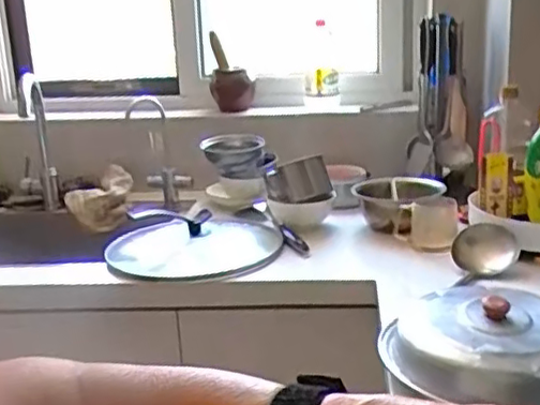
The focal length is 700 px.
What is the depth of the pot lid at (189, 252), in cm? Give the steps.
Edges: (103, 252), (282, 247)
Physical size ≈ 33.2 cm
Apparent size = √((282 - 103)² + (252 - 247)²) = 179 px
Distance from the camera = focal length × physical size / apparent size = 700 × 33.2 / 179 = 129.8 cm
